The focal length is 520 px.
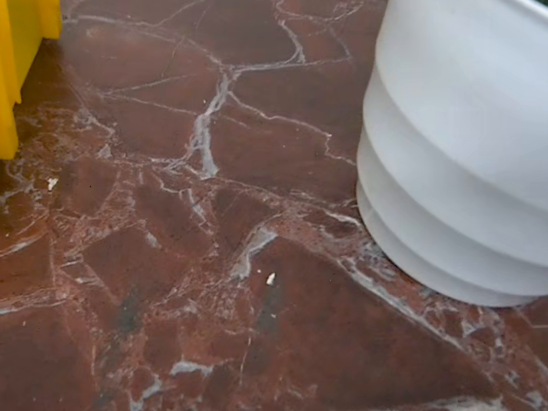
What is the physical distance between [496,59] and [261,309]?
0.363ft

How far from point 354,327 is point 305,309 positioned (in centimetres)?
1.9

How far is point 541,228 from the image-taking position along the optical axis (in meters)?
0.178

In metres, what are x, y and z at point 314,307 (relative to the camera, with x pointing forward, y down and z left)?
(0.209, 0.038, -0.014)

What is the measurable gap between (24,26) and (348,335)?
0.188 metres

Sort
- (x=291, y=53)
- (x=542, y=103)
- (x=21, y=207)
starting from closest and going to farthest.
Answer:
(x=542, y=103) < (x=21, y=207) < (x=291, y=53)

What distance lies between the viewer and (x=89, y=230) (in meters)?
0.206

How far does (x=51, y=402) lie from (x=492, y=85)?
0.160 metres

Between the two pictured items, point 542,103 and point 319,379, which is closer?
point 542,103

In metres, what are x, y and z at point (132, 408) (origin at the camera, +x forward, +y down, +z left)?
(0.168, 0.063, 0.048)

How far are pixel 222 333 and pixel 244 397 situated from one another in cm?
2.3

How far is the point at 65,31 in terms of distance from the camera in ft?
0.931

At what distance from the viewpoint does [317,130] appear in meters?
0.276

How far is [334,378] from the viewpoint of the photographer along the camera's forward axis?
0.634 feet

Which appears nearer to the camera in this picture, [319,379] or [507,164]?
[507,164]

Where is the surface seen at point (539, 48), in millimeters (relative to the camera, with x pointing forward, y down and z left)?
(141, -36, -64)

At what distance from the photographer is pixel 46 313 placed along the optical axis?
7.07 inches

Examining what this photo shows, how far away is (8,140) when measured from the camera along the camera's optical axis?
0.661 feet

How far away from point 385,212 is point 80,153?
135 mm

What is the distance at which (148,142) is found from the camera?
0.244 m

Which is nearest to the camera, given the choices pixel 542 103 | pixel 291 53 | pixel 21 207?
pixel 542 103

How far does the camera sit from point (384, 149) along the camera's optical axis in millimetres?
201

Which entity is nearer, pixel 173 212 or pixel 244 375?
pixel 244 375
